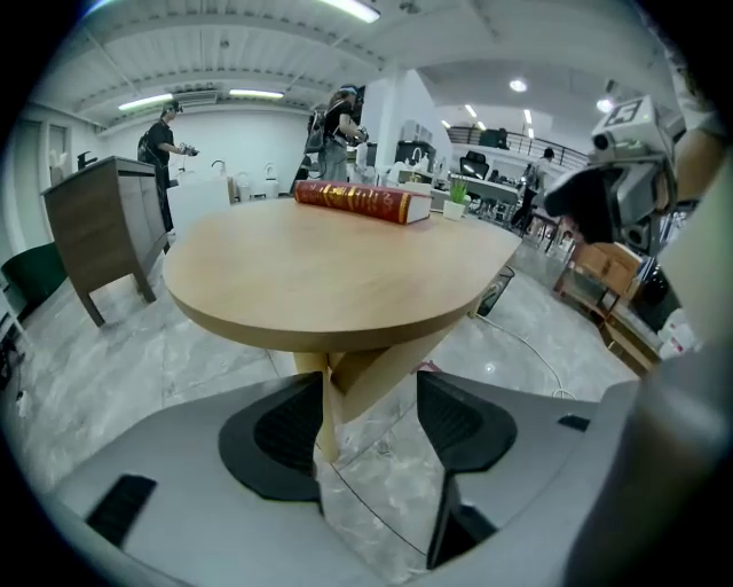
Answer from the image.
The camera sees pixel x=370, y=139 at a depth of 2.657 m.
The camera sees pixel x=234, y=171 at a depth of 3.278 m.
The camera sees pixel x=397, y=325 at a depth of 0.076 m.
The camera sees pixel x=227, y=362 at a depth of 0.451 m.
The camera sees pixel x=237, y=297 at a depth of 0.075 m.
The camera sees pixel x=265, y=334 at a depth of 0.066 m.
